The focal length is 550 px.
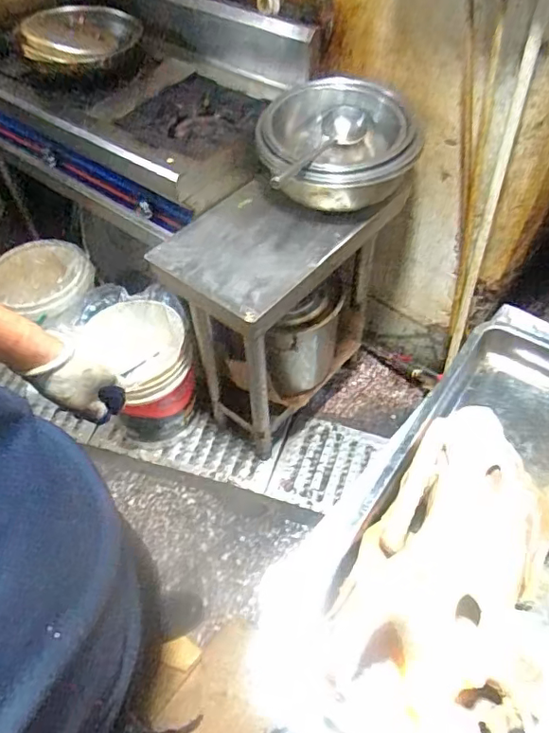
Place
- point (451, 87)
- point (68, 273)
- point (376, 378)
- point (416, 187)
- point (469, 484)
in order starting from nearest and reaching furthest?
point (469, 484), point (451, 87), point (416, 187), point (68, 273), point (376, 378)

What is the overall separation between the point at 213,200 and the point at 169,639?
1028mm

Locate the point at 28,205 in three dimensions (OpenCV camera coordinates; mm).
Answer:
(-851, -559, 1897)

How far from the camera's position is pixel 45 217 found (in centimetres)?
190.7

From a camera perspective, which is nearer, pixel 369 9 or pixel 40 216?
pixel 369 9

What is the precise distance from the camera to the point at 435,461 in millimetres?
617

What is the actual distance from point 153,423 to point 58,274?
51.9cm

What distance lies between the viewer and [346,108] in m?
1.255

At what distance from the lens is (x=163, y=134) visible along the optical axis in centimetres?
130.1

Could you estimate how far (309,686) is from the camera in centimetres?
122.0

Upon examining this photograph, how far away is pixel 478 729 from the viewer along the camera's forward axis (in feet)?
1.727

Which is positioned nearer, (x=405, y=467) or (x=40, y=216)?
(x=405, y=467)

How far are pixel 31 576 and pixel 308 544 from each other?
3.922 ft

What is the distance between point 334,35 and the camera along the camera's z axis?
124.5 cm

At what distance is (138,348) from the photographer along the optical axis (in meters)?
1.559

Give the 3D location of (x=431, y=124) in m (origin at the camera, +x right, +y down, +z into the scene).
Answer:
(0.354, -0.547, 1.238)

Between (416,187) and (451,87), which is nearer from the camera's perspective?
(451,87)

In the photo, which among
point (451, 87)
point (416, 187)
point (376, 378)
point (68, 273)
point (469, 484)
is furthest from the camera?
point (376, 378)

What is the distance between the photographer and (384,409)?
170.5 cm

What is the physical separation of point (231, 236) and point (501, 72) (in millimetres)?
626

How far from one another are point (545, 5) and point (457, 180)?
375 mm

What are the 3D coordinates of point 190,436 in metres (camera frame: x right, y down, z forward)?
(-0.251, 0.208, 1.640)

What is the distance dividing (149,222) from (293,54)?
0.533m
